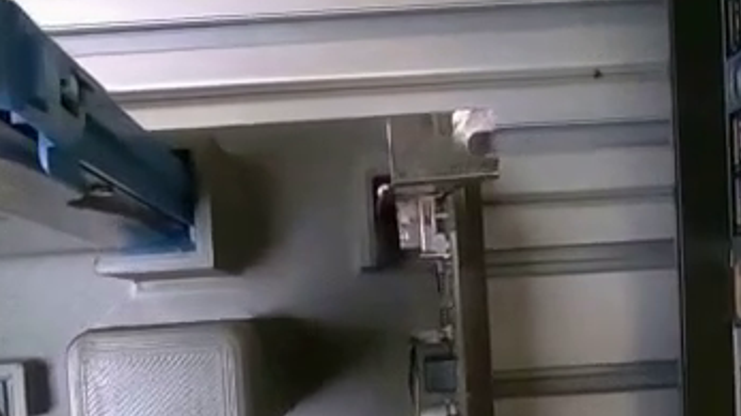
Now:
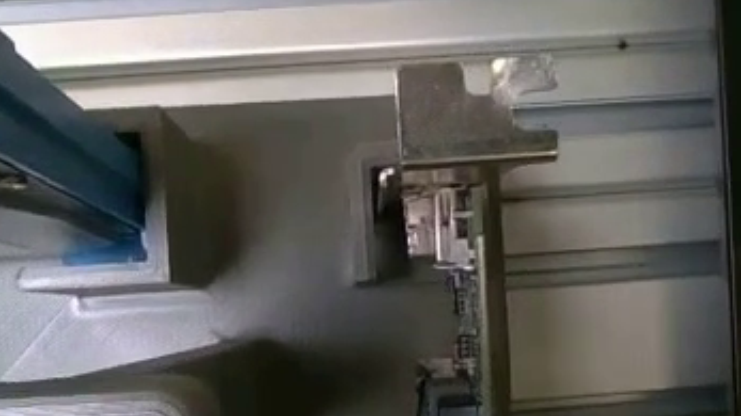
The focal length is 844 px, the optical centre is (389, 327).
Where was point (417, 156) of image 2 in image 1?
[401, 177]
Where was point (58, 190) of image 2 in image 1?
[133, 197]
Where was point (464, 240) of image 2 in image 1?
[442, 234]
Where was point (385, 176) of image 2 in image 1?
[381, 188]
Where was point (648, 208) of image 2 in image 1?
[615, 211]
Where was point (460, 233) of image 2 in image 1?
[438, 229]
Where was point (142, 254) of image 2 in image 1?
[190, 246]
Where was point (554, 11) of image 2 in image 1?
[534, 45]
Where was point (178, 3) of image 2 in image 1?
[221, 39]
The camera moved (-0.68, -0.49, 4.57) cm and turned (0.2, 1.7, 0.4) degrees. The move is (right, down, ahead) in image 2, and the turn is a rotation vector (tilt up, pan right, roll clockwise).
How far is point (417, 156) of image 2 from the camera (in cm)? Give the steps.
Match in image 1: (401, 177)
Lens distortion: small
Corrected for the turn = (401, 177) rotated by (-0.2, -1.7, -0.4) degrees = (375, 180)
Disparity in x = 375 - 417 = -42 px
Pixels from centre = 375 - 389 = -14 px
Depth = (focal length × move right - pixels from centre × move ahead) / disparity = (844 × (-0.68) - (-14) × 4.57) / (-42) = (-573.92 - (-63.98)) / (-42) = -509.94 / (-42) = 12.1 cm
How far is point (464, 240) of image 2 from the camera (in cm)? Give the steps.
Match in image 1: (442, 234)
Lens distortion: small
Corrected for the turn = (442, 234) rotated by (-0.2, -1.7, -0.4) degrees = (416, 237)
Disparity in x = 416 - 464 = -48 px
Pixels from centre = 416 - 389 = 27 px
Depth = (focal length × move right - pixels from centre × move ahead) / disparity = (844 × (-0.68) - 27 × 4.57) / (-48) = (-573.92 - 123.39) / (-48) = -697.31 / (-48) = 14.5 cm
